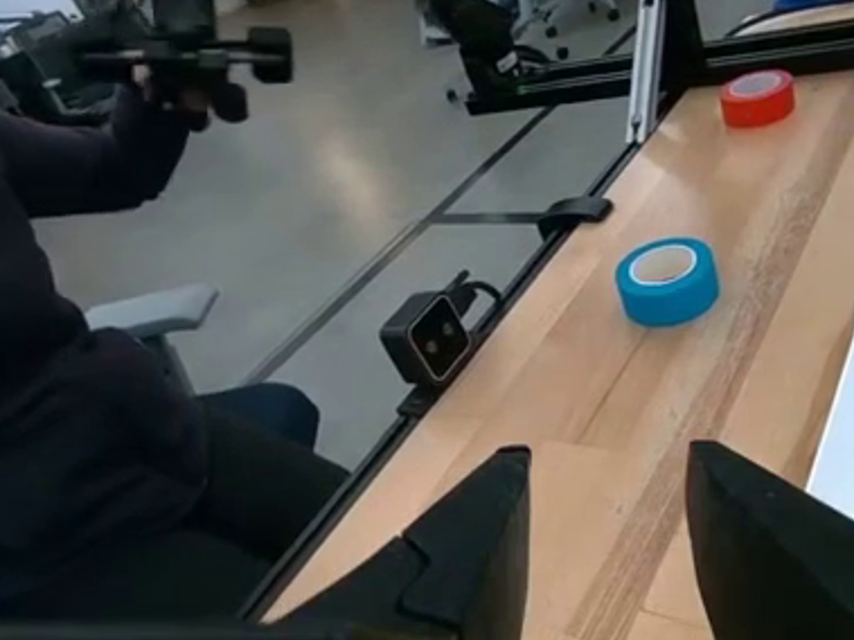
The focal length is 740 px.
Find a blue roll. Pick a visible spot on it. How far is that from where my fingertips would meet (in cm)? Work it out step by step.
Where the fingertips would meet: pixel (605, 475), depth ≈ 10.9 cm
Blue roll: pixel (670, 289), depth ≈ 44.3 cm
Ahead = object depth - fingertip depth = 44.3 - 10.9 = 33.4 cm
Right of the fingertips ≈ 7.1 cm
Down from the fingertips ≈ -5.5 cm
Total distance = sqrt(ahead^2 + right^2 + down^2) = sqrt(33.4^2 + 7.1^2 + (-5.5)^2) = 34.6 cm
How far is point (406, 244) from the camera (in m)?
2.625
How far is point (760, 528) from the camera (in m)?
0.078
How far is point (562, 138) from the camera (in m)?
3.040
